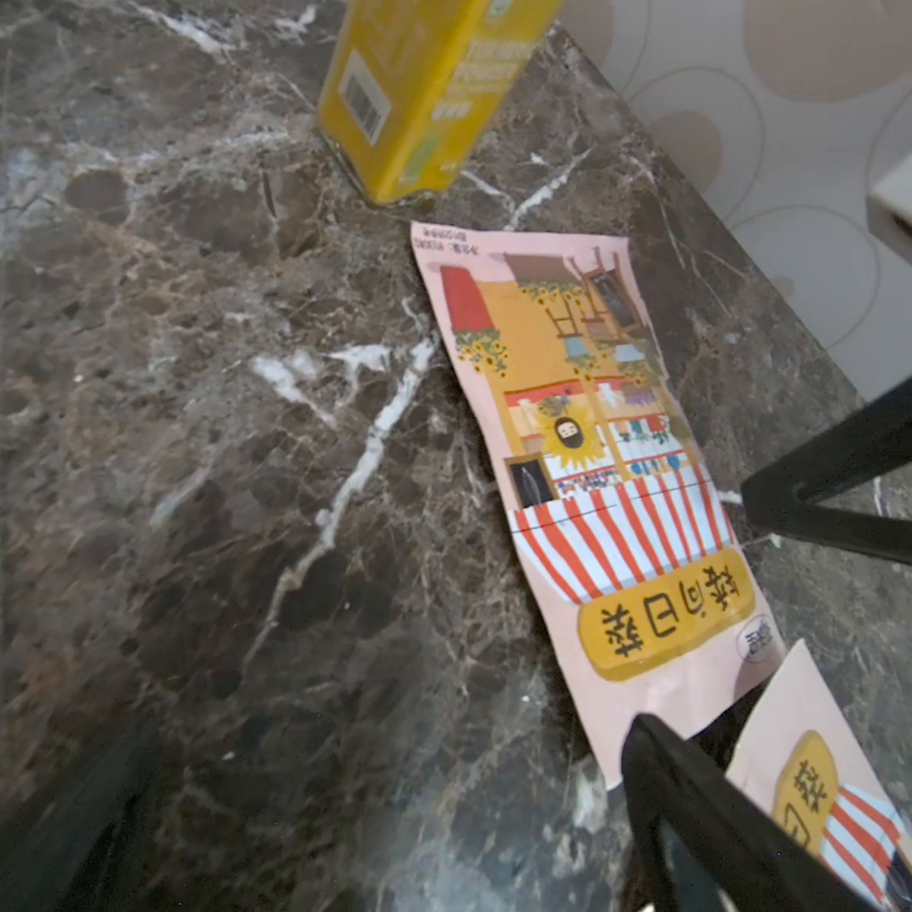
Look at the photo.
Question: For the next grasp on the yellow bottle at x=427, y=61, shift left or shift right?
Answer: Right

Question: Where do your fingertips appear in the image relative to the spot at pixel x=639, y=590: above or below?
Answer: Below

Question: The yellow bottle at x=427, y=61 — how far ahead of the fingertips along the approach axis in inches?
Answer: 4.4 inches

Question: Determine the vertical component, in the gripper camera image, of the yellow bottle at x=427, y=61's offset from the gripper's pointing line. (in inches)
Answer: 4.5 inches up

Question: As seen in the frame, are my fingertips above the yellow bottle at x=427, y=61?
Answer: No

